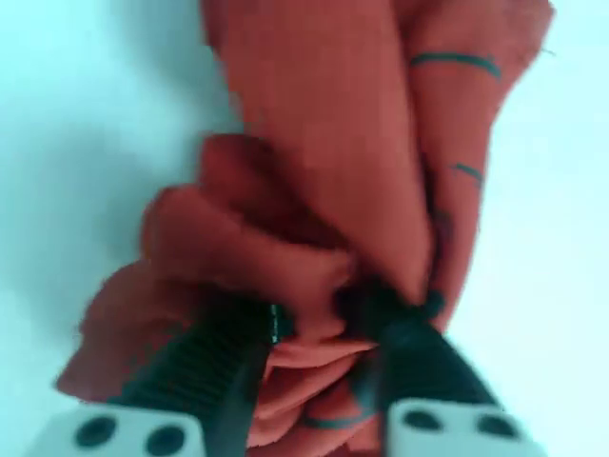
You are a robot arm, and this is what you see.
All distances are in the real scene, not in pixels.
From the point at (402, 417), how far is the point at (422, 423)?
0.4 centimeters

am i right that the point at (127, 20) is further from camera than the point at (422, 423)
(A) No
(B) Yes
B

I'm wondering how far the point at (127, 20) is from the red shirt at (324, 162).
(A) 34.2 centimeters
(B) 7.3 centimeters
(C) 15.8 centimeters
B

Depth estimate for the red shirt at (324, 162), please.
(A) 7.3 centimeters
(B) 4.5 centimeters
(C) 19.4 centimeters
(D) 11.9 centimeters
D

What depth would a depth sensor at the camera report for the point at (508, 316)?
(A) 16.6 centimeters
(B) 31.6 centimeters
A

